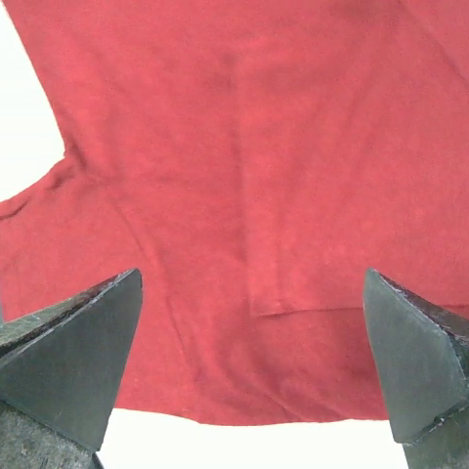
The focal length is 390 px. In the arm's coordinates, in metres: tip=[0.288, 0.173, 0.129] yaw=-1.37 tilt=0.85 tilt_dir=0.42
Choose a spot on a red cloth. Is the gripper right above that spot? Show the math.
Red cloth: at (266, 149)
Where the gripper would land: (297, 251)
Offset right in the image: about -0.023 m
Offset up in the image: about 0.070 m
Image right, in the arm's axes = (cos(yaw), sin(yaw)) = (cos(-1.37), sin(-1.37)) = (0.199, -0.980)
Image up, in the arm's axes = (-sin(yaw), cos(yaw)) = (0.980, 0.199)
Move = offset right * image right + offset up * image up = -0.023 * (0.199, -0.980) + 0.070 * (0.980, 0.199) = (0.064, 0.036) m
New position = tip + move = (0.288, 0.173) + (0.064, 0.036) = (0.352, 0.209) m
Distance to move = sqrt(0.064^2 + 0.036^2) = 0.073 m
Lined up (within 0.02 m)? 0.073 >= 0.02, so no
